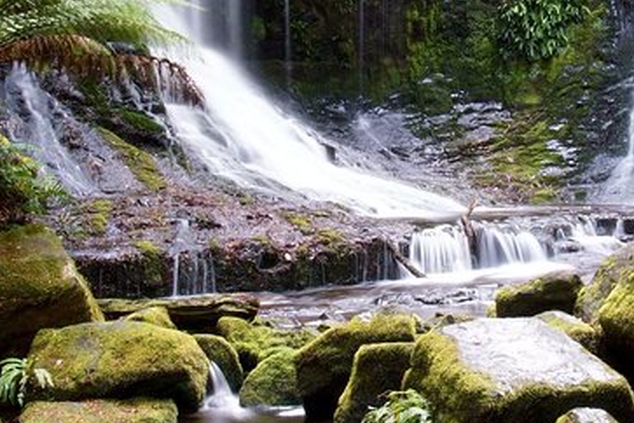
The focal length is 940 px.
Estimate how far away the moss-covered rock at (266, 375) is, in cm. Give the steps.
Endpoints: (238, 393), (299, 393)
Physical span ≈ 29.9 cm
Span in the image = 299 − 238 = 61 px
Distance = focal length × physical span ÷ span in the image = 940 × 29.9 ÷ 61 = 460.8 cm
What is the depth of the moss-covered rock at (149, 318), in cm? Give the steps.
Endpoints: (121, 318), (176, 328)
Physical span ≈ 31.4 cm
Span in the image = √((176 − 121)² + (328 − 318)²) = 56 px
Distance = focal length × physical span ÷ span in the image = 940 × 31.4 ÷ 56 = 527.1 cm
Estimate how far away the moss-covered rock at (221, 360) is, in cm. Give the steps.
Endpoints: (196, 333), (238, 391)
Physical span ≈ 37.3 cm
Span in the image = √((238 − 196)² + (391 − 333)²) = 72 px
Distance = focal length × physical span ÷ span in the image = 940 × 37.3 ÷ 72 = 487.0 cm
